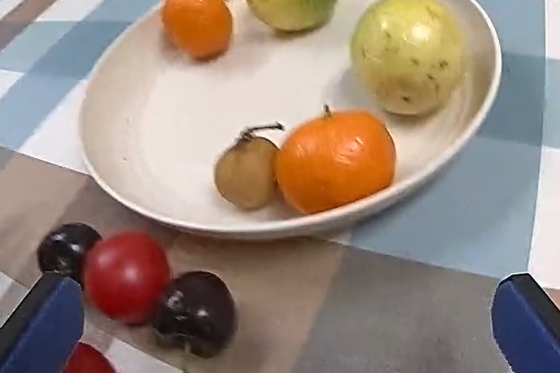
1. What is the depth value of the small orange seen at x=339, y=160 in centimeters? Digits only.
15.7
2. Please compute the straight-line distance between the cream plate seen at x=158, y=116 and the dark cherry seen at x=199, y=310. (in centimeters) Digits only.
12.6
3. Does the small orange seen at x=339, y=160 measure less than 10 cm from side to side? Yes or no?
Yes.
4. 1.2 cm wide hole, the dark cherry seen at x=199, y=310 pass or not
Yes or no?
No.
